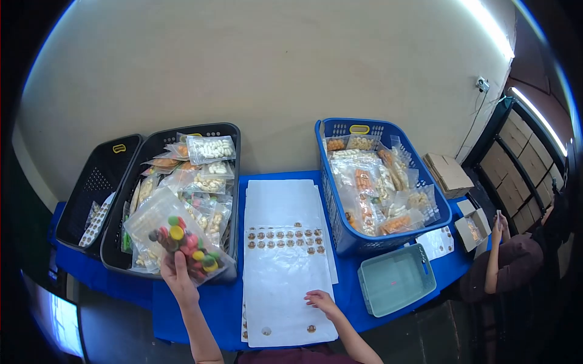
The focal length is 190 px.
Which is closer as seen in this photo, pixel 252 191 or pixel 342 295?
pixel 342 295

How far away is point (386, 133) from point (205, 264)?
90.5 centimetres

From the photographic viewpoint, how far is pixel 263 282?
24.12 inches

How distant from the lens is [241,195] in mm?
872

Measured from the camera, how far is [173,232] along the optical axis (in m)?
0.21

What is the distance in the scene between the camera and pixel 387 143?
2.730 ft

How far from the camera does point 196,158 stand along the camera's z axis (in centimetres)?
52.3

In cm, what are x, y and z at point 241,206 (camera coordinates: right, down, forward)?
(-24.3, 9.8, 82.3)

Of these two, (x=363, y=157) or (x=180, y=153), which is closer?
(x=180, y=153)

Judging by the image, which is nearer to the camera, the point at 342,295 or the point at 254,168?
the point at 342,295

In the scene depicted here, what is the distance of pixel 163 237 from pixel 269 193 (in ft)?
2.20

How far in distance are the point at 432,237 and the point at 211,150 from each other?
1.12 meters

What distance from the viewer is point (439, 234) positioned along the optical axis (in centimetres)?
79.9

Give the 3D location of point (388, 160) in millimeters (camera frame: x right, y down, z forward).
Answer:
(446, -115, 799)

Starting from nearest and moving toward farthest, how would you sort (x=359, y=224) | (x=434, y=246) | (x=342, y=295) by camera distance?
(x=359, y=224) → (x=342, y=295) → (x=434, y=246)

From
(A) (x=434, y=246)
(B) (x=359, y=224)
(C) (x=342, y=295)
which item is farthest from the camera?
(A) (x=434, y=246)

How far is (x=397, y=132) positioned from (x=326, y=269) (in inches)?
27.37

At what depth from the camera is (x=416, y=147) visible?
1.85 m

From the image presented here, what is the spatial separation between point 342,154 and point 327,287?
21.80 inches

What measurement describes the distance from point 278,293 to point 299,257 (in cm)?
16.5

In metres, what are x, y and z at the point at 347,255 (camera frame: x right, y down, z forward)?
(0.193, 0.257, 0.628)

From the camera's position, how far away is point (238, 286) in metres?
0.59

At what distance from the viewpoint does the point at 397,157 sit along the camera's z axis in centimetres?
76.1
